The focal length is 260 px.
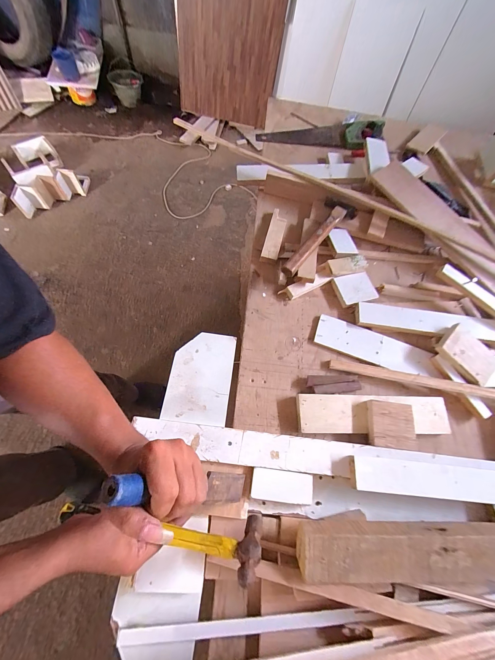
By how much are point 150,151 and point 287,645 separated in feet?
7.043

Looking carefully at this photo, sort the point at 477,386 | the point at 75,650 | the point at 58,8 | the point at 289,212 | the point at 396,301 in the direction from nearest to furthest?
the point at 477,386 → the point at 396,301 → the point at 289,212 → the point at 75,650 → the point at 58,8

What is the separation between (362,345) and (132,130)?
1921mm

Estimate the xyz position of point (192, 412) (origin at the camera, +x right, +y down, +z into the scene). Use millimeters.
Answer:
(-102, 153, 480)

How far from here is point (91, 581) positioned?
0.904 metres

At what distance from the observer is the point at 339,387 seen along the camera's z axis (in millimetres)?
511

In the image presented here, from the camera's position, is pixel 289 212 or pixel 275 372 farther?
pixel 289 212

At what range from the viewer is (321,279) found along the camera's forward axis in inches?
24.44

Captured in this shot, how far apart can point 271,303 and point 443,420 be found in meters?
0.413

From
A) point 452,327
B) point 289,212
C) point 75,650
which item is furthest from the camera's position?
point 75,650

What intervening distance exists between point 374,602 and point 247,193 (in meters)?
1.842

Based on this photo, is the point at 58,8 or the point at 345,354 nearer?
the point at 345,354

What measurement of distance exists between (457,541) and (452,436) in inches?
7.61

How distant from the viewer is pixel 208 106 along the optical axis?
185.5cm

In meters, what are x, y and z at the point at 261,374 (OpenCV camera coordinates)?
(0.027, 0.091, 0.522)

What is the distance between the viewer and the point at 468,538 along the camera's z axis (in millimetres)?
377

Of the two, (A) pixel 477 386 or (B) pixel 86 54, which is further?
(B) pixel 86 54

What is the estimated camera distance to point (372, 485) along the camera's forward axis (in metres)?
0.406

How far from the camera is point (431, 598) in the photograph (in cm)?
37.1

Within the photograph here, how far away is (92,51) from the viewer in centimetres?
143.4

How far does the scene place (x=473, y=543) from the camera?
1.238 ft

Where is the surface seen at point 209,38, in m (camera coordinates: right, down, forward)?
(-0.210, -1.636, 1.445)

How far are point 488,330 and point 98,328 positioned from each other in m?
1.430
